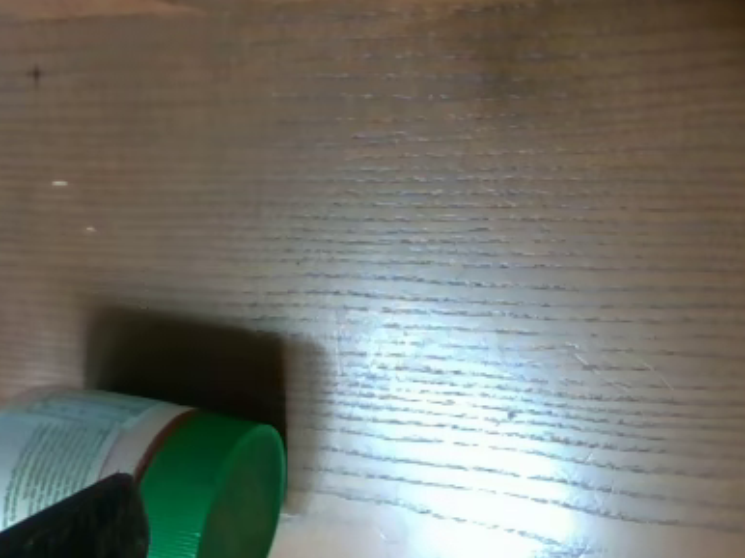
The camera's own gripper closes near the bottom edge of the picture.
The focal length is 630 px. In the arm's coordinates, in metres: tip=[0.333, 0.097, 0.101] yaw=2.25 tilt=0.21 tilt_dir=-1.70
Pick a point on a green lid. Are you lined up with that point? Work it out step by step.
Green lid: at (215, 475)
Where the gripper would land: (504, 316)
Gap right in the picture ~ -0.081 m
Gap up in the picture ~ -0.040 m
Picture right, in the arm's axes = (cos(yaw), sin(yaw)) = (cos(2.25), sin(2.25)) = (-0.628, 0.778)
Picture up, in the arm's axes = (-sin(yaw), cos(yaw)) = (-0.778, -0.628)
Move = gap right * picture right + gap up * picture up = -0.081 * (-0.628, 0.778) + (-0.040) * (-0.778, -0.628) = (0.082, -0.038) m
Goal = tip + move = (0.333, 0.097) + (0.082, -0.038) = (0.415, 0.059) m
Distance to move = sqrt(0.082**2 + (-0.038)**2) = 0.090 m
Lined up (within 0.02 m)? 0.090 >= 0.02, so no
